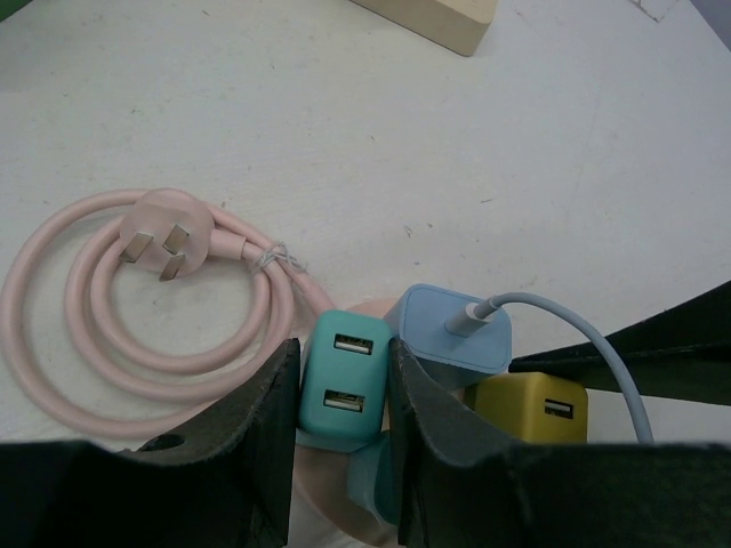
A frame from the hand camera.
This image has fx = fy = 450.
[request] need distance the surface at (386,85) to the surface at (160,58)
[reply] ~5.4 inches
[request] Quick one: depth of the surface at (506,263)?
[reply] Looks like 10.5 inches.
[request] How do the surface at (102,43) and the surface at (103,442) compare, which is closer to the camera?
[reply] That would be the surface at (103,442).
[request] What depth does the camera see the surface at (338,34) at?
[reply] Maybe 11.8 inches.
[request] camera to the surface at (506,425) distance pls
[reply] Its depth is about 5.9 inches.
[request] Between the surface at (102,43) and the surface at (506,425), how far is it?
[reply] approx 11.0 inches
[request] how far away is the surface at (506,263) from the surface at (338,34)
[reply] Somewhere around 7.5 inches.
[request] I need to know which is nearer the camera, the surface at (386,85) or the surface at (160,58).
[reply] The surface at (160,58) is closer.
